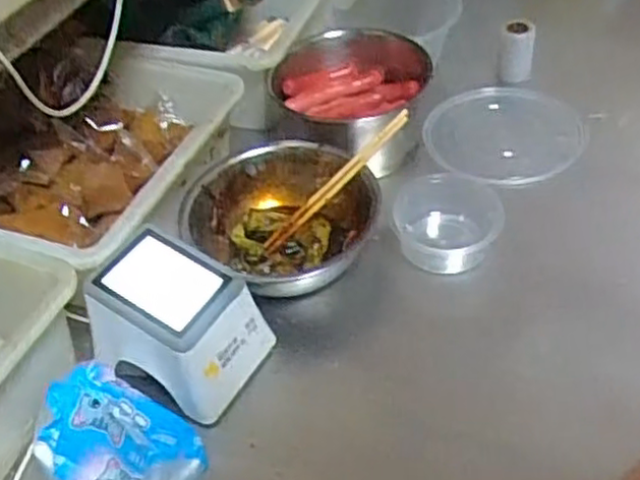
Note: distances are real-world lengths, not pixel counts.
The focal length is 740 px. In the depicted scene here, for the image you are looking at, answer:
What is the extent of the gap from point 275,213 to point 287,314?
130 mm

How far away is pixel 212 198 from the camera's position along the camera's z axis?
0.734 metres

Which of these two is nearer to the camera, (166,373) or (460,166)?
(166,373)

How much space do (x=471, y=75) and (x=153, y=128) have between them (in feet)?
1.519

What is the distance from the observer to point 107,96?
0.800 m

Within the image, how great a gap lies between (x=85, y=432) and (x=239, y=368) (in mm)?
130

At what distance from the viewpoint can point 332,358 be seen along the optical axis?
27.17 inches

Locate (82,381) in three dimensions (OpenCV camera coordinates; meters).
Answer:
(-0.184, 0.110, 0.571)

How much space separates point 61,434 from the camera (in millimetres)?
561

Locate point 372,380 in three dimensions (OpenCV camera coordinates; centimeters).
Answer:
(5.0, 13.3, 69.8)

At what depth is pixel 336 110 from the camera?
85.3 cm

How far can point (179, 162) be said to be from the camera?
677 mm

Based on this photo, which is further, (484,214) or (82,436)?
(484,214)

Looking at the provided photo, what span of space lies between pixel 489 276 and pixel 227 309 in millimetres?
271

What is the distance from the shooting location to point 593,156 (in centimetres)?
81.9

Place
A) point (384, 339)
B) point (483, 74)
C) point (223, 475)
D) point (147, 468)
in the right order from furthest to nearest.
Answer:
point (483, 74) > point (384, 339) > point (223, 475) > point (147, 468)

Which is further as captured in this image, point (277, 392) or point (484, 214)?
point (484, 214)

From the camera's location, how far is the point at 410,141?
0.828 m

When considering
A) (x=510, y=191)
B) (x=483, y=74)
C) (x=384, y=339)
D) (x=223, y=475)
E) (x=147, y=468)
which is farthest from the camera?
(x=483, y=74)

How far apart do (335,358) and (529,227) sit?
0.247m

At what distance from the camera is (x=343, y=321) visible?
69.4cm

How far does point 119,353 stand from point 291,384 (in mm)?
158

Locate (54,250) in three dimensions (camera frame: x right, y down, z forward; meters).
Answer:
(-0.218, 0.009, 0.604)
